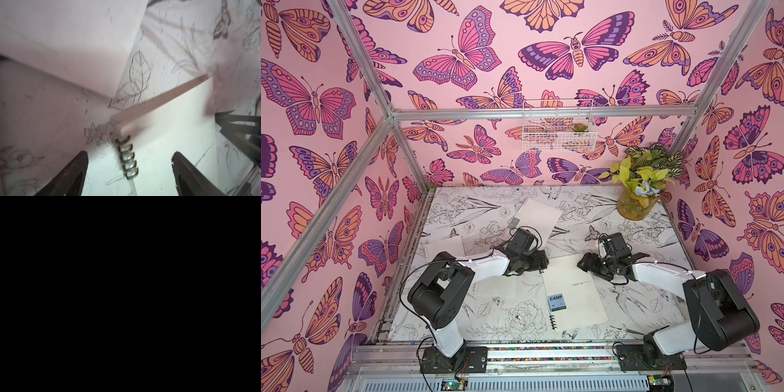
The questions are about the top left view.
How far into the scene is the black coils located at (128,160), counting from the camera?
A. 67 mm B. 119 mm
B
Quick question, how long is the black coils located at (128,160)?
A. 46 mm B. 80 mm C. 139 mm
A
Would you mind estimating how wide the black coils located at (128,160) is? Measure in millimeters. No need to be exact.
17 mm
